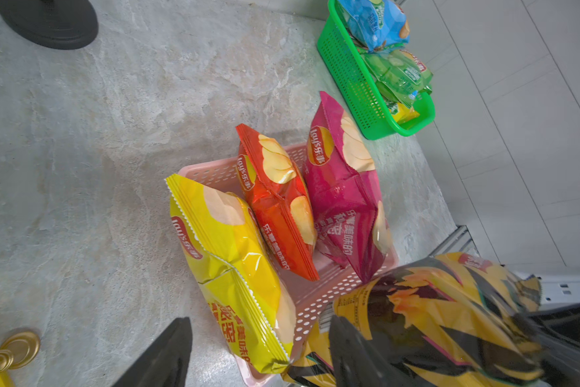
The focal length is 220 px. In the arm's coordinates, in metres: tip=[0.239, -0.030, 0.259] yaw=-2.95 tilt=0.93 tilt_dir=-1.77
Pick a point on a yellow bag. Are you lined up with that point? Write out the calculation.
Yellow bag: at (245, 293)
Going straight down, the gripper lands at: (180, 301)
Offset right in the image ≈ 0.022 m
Offset up in the image ≈ 0.010 m
Image right, in the arm's axes = (cos(yaw), sin(yaw)) = (cos(-2.95), sin(-2.95)) = (-0.982, -0.190)
Image up, in the arm's axes = (-sin(yaw), cos(yaw)) = (0.190, -0.982)
Move = offset right × image right + offset up × image up = 0.022 × (-0.982, -0.190) + 0.010 × (0.190, -0.982) = (-0.020, -0.014) m
Target = tip + move = (0.239, -0.030) + (-0.020, -0.014) = (0.219, -0.044) m
Distance to move = √((-0.020)² + (-0.014)²) = 0.024 m
Lined up (within 0.02 m)? 0.024 ≥ 0.02, so no
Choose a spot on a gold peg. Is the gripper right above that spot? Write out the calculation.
Gold peg: at (18, 350)
Going straight down, the gripper lands at: (180, 301)
Offset right in the image ≈ -0.149 m
Offset up in the image ≈ -0.037 m
Image right, in the arm's axes = (cos(yaw), sin(yaw)) = (cos(-2.95), sin(-2.95)) = (-0.982, -0.190)
Image up, in the arm's axes = (-sin(yaw), cos(yaw)) = (0.190, -0.982)
Move = offset right × image right + offset up × image up = -0.149 × (-0.982, -0.190) + (-0.037) × (0.190, -0.982) = (0.139, 0.065) m
Target = tip + move = (0.239, -0.030) + (0.139, 0.065) = (0.378, 0.035) m
Distance to move = √(0.139² + 0.065²) = 0.153 m
Lined up (within 0.02 m)? 0.153 ≥ 0.02, so no
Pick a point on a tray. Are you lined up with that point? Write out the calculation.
Tray: at (214, 174)
Going straight down, the gripper lands at: (180, 301)
Offset right in the image ≈ 0.017 m
Offset up in the image ≈ 0.151 m
Image right, in the arm's axes = (cos(yaw), sin(yaw)) = (cos(-2.95), sin(-2.95)) = (-0.982, -0.190)
Image up, in the arm's axes = (-sin(yaw), cos(yaw)) = (0.190, -0.982)
Move = offset right × image right + offset up × image up = 0.017 × (-0.982, -0.190) + 0.151 × (0.190, -0.982) = (0.012, -0.152) m
Target = tip + move = (0.239, -0.030) + (0.012, -0.152) = (0.251, -0.182) m
Distance to move = √(0.012² + (-0.152)²) = 0.152 m
Lined up (within 0.02 m)? 0.152 ≥ 0.02, so no
